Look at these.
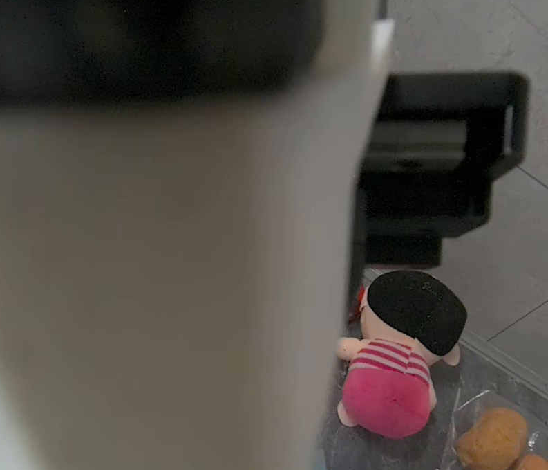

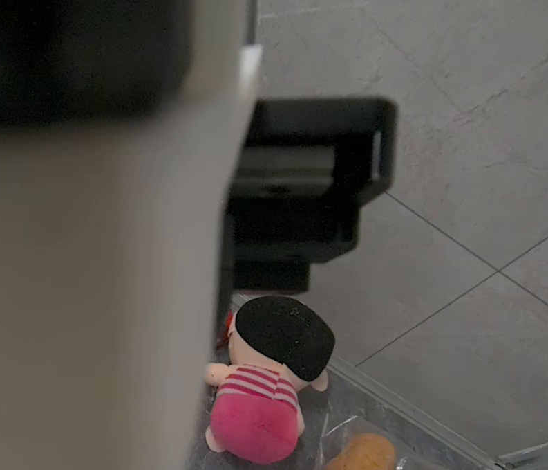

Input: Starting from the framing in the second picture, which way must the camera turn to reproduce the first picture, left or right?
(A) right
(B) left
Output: B
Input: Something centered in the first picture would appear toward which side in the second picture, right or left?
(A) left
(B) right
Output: A
